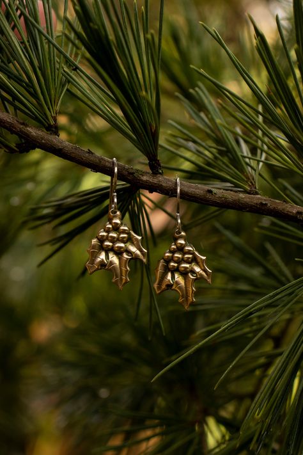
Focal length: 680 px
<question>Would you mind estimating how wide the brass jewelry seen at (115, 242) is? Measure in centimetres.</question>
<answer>I'd say 1.3 centimetres.</answer>
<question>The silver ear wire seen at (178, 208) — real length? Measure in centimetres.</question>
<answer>My estimate is 1.6 centimetres.</answer>
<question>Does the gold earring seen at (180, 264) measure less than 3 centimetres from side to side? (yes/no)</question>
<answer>Yes.</answer>
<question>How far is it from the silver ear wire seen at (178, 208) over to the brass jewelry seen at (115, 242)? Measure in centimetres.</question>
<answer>I'd say 2.1 centimetres.</answer>
